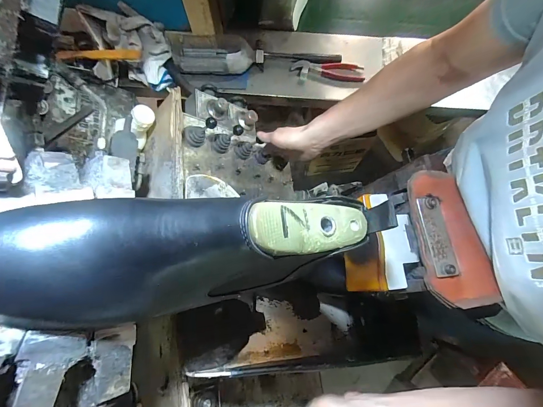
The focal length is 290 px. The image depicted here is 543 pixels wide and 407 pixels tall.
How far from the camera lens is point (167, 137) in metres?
0.52

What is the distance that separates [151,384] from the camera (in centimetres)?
44.6

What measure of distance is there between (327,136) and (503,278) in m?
0.33

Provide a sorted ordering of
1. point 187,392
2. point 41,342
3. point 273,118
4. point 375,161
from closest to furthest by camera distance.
point 41,342 < point 187,392 < point 273,118 < point 375,161

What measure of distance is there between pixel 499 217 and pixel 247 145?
19.20 inches

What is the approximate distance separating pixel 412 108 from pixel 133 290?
1.518ft

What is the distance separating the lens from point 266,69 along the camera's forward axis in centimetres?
80.0

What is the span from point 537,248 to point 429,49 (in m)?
0.31

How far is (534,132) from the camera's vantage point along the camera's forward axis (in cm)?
24.0

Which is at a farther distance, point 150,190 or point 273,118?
point 273,118

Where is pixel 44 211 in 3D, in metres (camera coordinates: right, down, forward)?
(-0.162, 0.006, 0.207)

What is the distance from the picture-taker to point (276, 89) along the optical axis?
0.79 m

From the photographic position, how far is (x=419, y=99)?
45.0 centimetres

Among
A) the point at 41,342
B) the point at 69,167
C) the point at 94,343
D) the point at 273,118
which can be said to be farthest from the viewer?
the point at 273,118

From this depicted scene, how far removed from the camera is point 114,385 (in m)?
0.24

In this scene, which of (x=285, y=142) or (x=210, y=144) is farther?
(x=210, y=144)

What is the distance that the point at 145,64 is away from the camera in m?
0.73

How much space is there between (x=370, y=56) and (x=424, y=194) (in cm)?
66.0

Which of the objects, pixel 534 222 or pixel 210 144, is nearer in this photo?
pixel 534 222

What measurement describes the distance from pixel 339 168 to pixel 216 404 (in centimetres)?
121.9

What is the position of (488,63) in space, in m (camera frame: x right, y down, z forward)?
(0.258, -0.166, 0.344)

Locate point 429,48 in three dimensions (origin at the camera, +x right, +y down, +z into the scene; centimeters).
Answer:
(22.6, -22.1, 41.3)

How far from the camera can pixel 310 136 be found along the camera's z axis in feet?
1.72
